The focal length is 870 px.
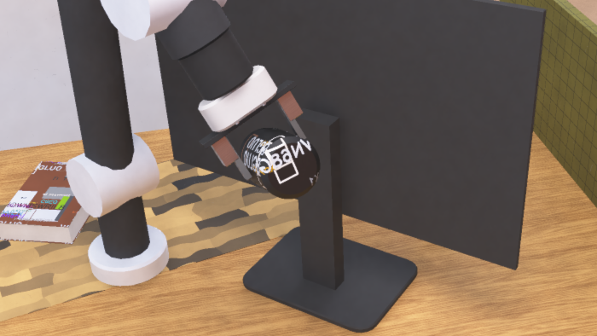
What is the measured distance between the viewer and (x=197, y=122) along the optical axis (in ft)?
4.18

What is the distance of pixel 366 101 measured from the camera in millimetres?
1084

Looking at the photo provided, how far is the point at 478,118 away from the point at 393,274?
34.5 centimetres

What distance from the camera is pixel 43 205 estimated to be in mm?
1423

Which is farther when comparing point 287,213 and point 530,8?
point 287,213

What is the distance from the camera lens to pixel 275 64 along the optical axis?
1.14 meters

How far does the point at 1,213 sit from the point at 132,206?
11.39 inches

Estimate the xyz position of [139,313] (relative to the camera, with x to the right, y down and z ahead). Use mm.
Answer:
(-228, 208, 1242)

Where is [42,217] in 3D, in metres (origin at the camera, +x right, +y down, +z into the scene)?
(-0.412, 0.079, 1.396)

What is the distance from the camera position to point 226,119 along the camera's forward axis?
0.88 metres

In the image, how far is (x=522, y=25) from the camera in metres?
0.92

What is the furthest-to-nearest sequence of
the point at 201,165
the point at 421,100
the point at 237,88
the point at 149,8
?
1. the point at 201,165
2. the point at 421,100
3. the point at 237,88
4. the point at 149,8

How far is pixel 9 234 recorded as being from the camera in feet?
4.60

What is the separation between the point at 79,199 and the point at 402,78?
51.1cm

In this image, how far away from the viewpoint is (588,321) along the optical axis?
1182 mm

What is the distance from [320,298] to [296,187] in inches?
14.96

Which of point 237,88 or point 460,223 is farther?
point 460,223
